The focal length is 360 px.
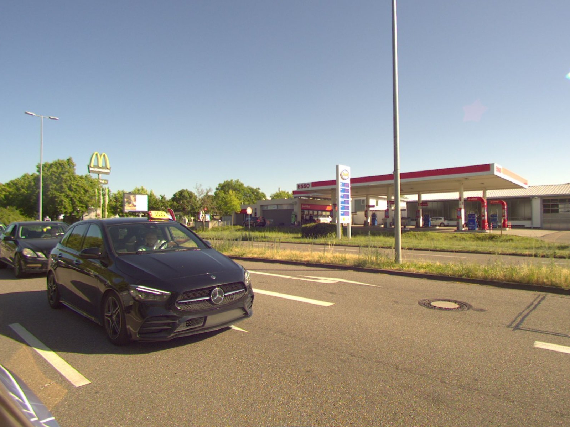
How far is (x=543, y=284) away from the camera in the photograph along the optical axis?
692 cm

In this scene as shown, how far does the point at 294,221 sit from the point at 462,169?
2706 cm

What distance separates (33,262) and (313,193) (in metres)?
39.9

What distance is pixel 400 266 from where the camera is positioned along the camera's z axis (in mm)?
9247

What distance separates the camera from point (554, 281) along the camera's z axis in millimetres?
6927

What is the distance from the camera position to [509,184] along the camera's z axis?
124ft

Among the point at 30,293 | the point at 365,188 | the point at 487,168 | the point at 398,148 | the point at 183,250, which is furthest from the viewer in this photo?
the point at 365,188

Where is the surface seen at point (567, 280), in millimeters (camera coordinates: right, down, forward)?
(5609, 1287, 6823)

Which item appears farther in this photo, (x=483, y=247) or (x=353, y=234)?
(x=353, y=234)

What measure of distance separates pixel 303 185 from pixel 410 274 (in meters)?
36.7

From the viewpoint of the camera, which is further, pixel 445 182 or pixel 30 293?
pixel 445 182

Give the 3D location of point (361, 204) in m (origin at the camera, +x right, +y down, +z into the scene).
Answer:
(15.18, -1.71, 70.01)

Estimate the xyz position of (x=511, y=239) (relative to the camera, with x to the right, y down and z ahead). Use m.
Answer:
(16.81, 1.90, 25.64)

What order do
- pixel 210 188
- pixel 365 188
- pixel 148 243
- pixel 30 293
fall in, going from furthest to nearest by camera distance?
1. pixel 210 188
2. pixel 365 188
3. pixel 30 293
4. pixel 148 243

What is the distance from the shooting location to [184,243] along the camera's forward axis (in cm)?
633

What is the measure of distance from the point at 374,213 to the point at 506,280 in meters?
58.0

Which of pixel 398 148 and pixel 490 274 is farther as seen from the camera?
pixel 398 148

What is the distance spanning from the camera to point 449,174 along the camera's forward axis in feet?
107

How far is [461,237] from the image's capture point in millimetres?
28684

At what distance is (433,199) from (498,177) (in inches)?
1027

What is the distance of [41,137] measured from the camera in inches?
1224

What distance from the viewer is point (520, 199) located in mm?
48167

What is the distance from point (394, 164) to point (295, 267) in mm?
4082
